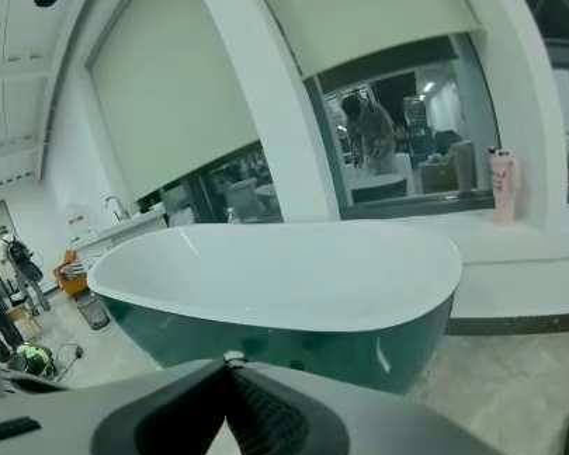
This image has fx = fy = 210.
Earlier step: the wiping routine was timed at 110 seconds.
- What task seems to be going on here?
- The gripper is facing a bathtub, so it may be about to clean or inspect it, though the photo doesn't settle which.
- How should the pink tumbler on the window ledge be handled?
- Grip it firmly around the body and keep it upright in case there is liquid inside.
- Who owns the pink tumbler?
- The photo can't tell us that.
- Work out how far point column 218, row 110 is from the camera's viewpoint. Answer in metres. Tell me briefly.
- Roughly 1.045 metres.
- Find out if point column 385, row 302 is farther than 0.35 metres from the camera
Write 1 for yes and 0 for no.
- 1
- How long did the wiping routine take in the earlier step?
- 110 seconds.
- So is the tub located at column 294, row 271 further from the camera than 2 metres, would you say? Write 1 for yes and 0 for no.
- 0
